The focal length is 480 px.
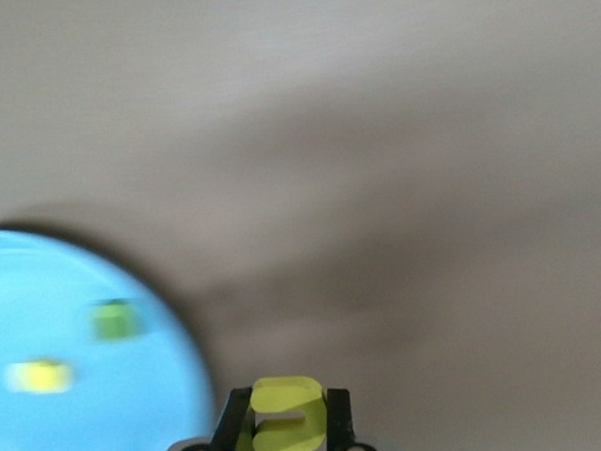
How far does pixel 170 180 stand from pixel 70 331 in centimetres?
10.5

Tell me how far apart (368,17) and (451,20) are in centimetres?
3.8

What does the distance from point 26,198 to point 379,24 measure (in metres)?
0.199

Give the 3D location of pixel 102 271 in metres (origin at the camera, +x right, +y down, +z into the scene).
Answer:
(-0.101, 0.024, 0.248)

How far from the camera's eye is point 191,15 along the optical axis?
0.226 metres

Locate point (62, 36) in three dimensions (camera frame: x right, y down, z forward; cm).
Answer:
(-11.3, -8.9, 23.2)

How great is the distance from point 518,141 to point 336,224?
9.9 centimetres

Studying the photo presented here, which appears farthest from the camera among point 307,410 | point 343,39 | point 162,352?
point 162,352

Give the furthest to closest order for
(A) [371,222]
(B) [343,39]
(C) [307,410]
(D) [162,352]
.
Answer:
1. (D) [162,352]
2. (A) [371,222]
3. (B) [343,39]
4. (C) [307,410]

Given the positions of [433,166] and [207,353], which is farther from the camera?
[207,353]

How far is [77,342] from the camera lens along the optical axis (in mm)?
271

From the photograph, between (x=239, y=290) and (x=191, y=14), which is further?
(x=239, y=290)

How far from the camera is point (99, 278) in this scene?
10.03 inches

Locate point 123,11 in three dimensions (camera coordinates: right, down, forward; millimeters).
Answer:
(-82, -99, 227)

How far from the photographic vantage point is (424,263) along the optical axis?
252mm

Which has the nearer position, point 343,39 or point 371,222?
point 343,39

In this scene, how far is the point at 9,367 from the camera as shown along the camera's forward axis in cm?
27.8

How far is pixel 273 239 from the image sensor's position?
25.3 centimetres

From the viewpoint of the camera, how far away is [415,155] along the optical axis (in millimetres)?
237

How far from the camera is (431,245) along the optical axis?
0.249 metres

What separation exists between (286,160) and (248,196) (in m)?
0.027

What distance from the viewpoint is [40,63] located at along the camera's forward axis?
236 millimetres

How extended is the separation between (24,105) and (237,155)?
10.8 centimetres
